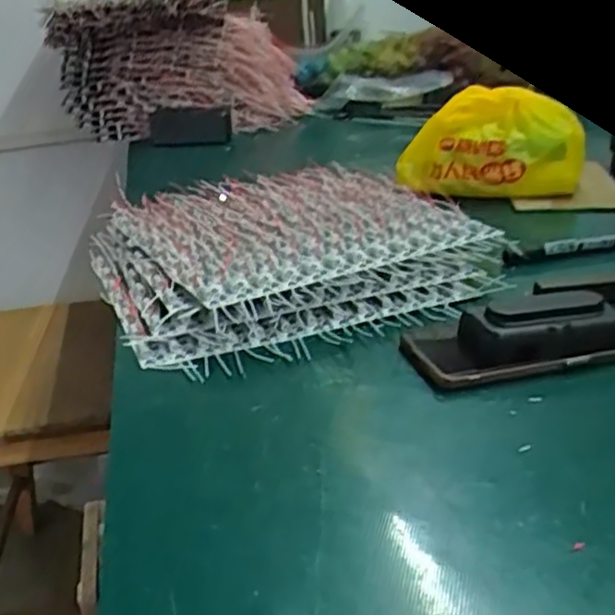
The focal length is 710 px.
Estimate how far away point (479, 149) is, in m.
0.752
